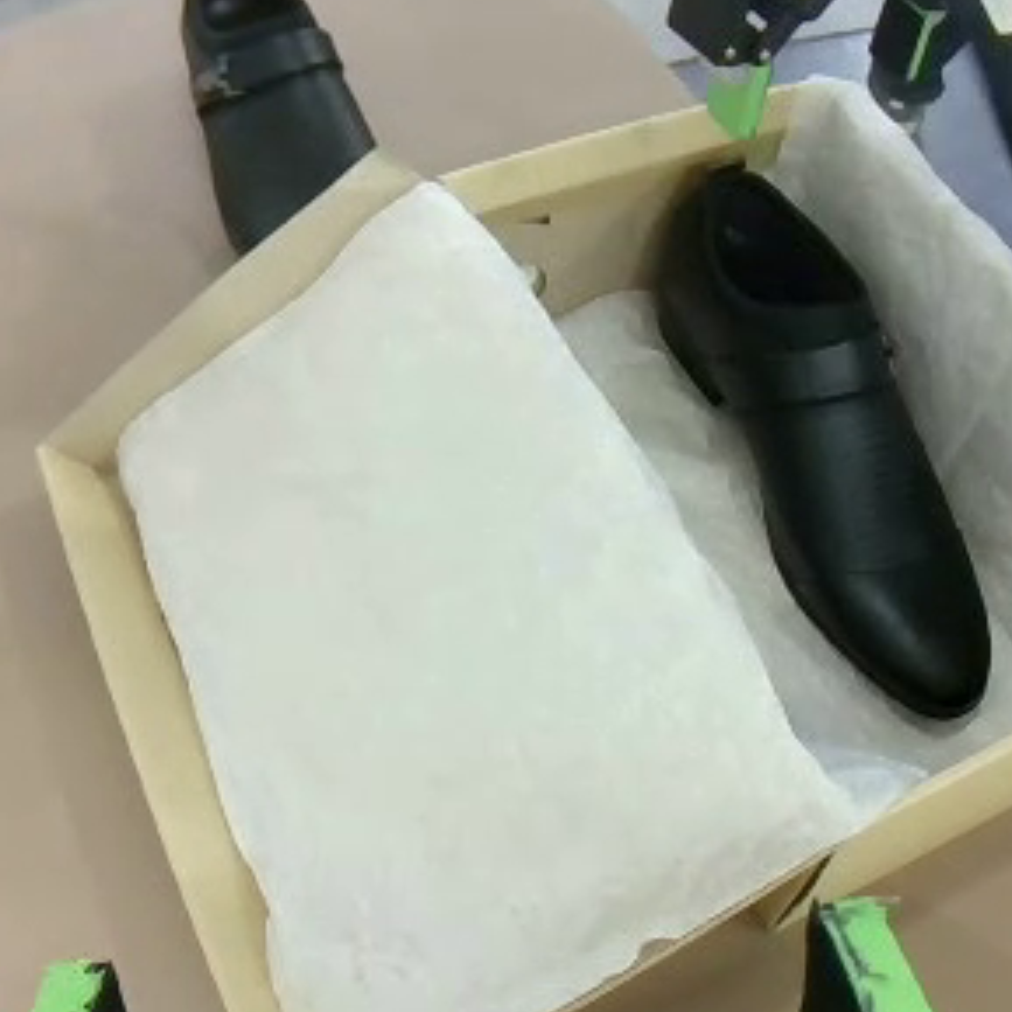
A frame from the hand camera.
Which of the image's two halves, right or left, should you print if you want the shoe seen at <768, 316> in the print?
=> right
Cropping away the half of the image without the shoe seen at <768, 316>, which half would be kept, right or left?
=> right
